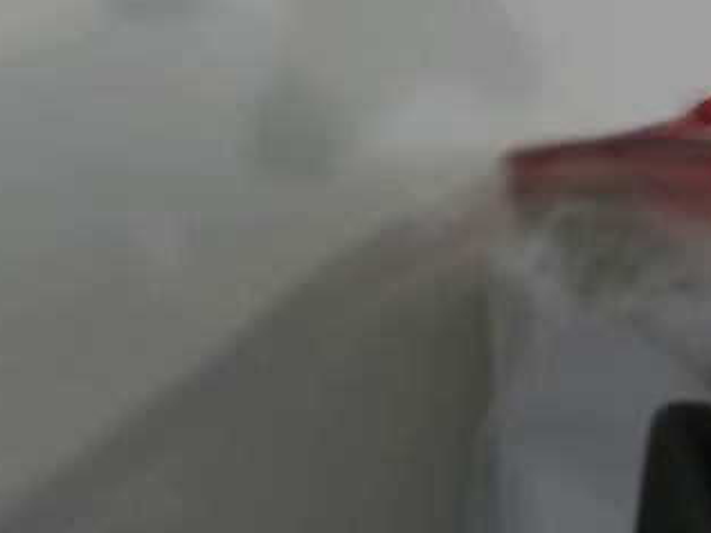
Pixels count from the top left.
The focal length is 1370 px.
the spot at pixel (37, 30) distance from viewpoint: 26.6 centimetres
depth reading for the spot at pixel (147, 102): 27.1 centimetres
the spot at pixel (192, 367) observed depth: 25.1 centimetres
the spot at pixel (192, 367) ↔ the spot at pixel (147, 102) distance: 5.6 centimetres
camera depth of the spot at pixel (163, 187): 26.4 centimetres
